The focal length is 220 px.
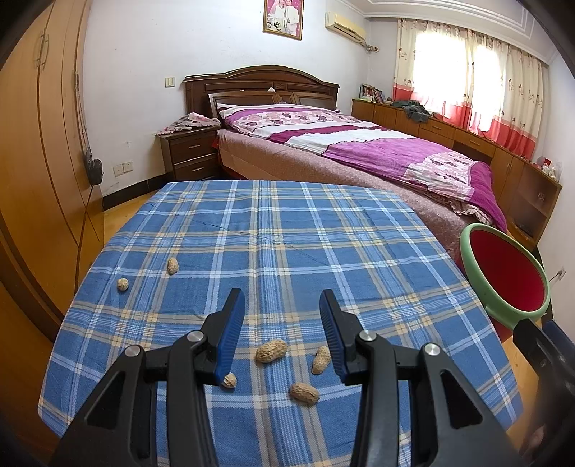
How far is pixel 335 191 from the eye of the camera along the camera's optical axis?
0.473 metres

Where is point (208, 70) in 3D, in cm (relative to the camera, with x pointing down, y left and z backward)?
(-151.9, 69.6, -149.2)

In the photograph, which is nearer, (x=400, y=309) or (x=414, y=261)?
(x=400, y=309)

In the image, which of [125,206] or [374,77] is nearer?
[125,206]

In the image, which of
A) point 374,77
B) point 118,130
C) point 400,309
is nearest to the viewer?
point 400,309

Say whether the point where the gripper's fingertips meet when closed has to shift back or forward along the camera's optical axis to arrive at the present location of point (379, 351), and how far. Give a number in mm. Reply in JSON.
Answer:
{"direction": "back", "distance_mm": 64}

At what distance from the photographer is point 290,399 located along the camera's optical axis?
0.483 feet

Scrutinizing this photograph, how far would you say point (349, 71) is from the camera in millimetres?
2579

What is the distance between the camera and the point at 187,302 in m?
0.222

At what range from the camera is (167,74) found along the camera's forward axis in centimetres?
128.0

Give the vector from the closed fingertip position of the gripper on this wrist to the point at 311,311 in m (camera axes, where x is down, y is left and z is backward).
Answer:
(0.043, -0.029, -0.093)

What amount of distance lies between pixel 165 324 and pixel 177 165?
5.260 ft

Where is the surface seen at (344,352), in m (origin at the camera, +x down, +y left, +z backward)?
(0.042, -0.021, -0.071)

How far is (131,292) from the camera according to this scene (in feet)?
0.726

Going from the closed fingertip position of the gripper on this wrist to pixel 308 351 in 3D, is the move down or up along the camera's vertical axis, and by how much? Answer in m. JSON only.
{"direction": "down", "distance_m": 0.071}

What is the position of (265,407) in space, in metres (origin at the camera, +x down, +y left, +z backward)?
(0.138, 0.016, -0.140)

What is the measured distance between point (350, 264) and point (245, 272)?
0.138 meters

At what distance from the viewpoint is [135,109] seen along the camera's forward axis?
4.148 ft

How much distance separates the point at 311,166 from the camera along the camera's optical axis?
3.338 ft

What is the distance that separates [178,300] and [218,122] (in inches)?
70.14

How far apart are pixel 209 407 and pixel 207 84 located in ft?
7.102

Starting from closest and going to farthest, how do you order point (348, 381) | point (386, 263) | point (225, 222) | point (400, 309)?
point (348, 381), point (400, 309), point (386, 263), point (225, 222)

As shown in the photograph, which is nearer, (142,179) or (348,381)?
(348,381)

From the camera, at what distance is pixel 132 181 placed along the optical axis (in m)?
1.560

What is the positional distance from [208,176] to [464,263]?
5.893 feet

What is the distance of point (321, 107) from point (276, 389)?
3008 millimetres

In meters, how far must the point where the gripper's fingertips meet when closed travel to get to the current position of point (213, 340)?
0.063
